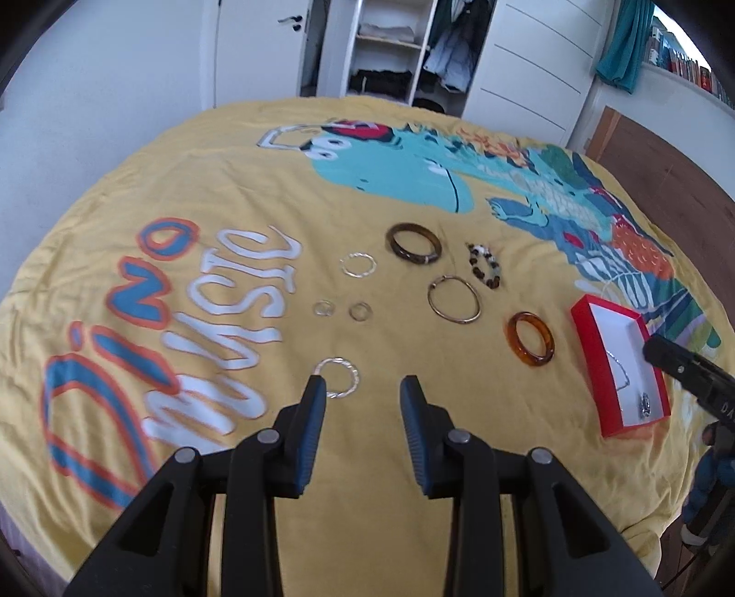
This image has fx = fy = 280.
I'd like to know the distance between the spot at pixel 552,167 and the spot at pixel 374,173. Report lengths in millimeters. Looks like 871 millimeters.
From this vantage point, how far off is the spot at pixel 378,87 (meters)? Around 1.218 meters.
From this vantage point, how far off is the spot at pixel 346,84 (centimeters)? That's 109.6 centimeters.
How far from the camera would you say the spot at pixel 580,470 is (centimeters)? The spot at pixel 580,470 sits about 20.2 centimeters away.
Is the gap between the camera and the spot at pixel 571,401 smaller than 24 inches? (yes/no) Yes
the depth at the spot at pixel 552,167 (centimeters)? Depth: 83.4 centimeters.
